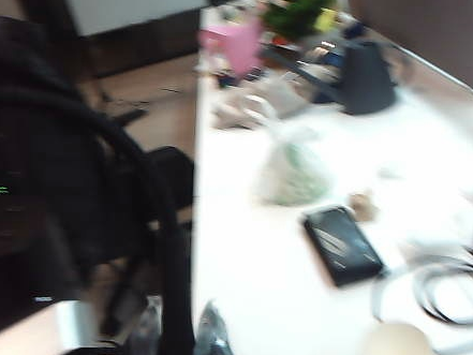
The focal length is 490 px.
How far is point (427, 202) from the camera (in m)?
0.85
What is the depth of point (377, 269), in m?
0.70
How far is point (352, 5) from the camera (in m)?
2.08
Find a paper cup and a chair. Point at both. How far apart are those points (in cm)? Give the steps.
Paper cup: pixel (398, 352), depth ≈ 49.9 cm
Chair: pixel (37, 147), depth ≈ 154.0 cm
Offset in the image plane ≈ 78.3 cm
Depth offset = 154.0 - 49.9 = 104.1 cm
Total distance = √(offset in the image plane² + depth offset²) = √(78.3² + 104.1²) = 130.3 cm
